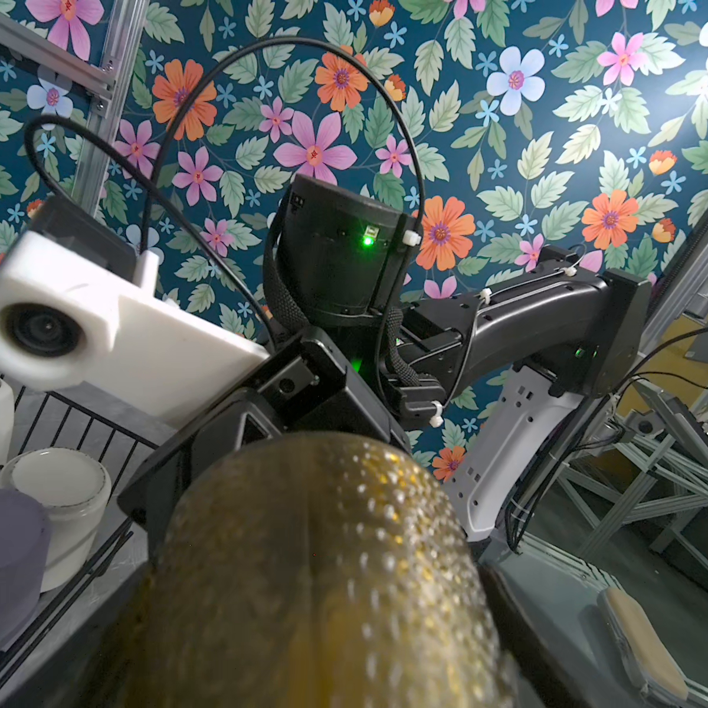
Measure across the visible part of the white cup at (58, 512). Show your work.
Actual size ≈ 9.5 cm
Edge pixels: (11, 460), (90, 548)
Size in pixels = √((90 - 11)² + (548 - 460)²) = 118 px
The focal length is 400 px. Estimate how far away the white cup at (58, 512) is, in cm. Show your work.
Depth = focal length × actual size / size in pixels = 400 × 9.5 / 118 = 32.2 cm
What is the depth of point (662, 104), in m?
0.620
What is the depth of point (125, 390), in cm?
14.3
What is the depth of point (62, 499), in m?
0.319
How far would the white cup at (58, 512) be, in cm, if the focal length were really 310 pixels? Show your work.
Depth = focal length × actual size / size in pixels = 310 × 9.5 / 118 = 25.0 cm
